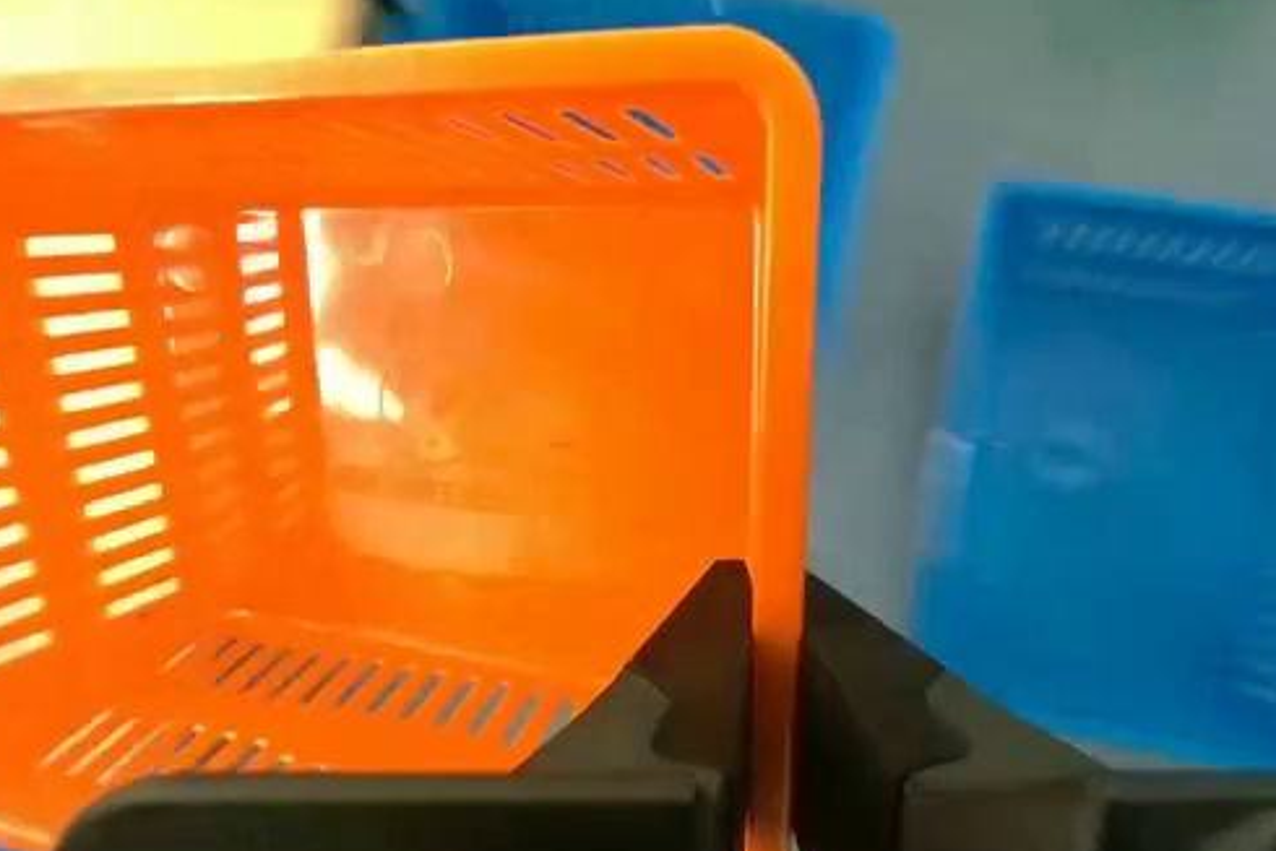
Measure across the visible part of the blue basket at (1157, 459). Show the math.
Real size ≈ 15.5 cm
Opposite edges: (1126, 746), (1185, 205)
Size in pixels = sqrt((1185 - 1126)^2 + (746 - 205)^2) = 544 px
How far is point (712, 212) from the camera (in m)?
0.159
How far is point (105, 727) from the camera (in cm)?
16.3
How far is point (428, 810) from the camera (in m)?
0.034
